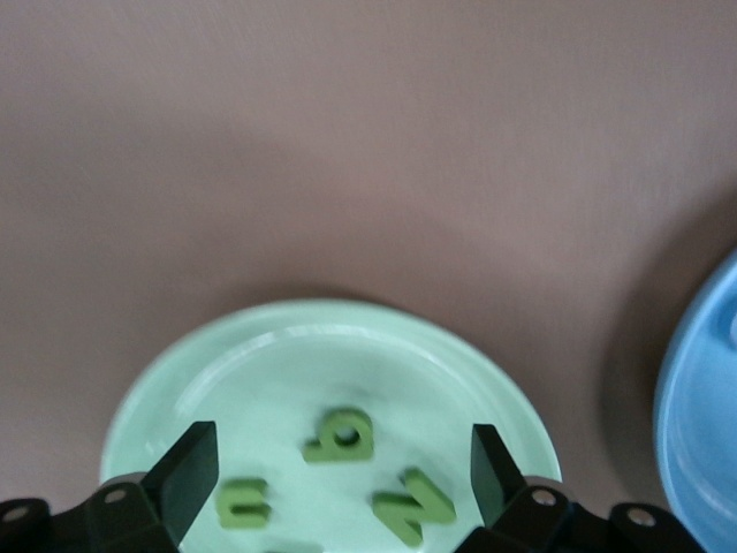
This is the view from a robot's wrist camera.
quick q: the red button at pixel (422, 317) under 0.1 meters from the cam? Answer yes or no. I can't see the red button here.
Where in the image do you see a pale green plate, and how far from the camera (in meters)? (278, 369), 0.196 meters
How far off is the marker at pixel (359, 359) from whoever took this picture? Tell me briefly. I don't see a marker.
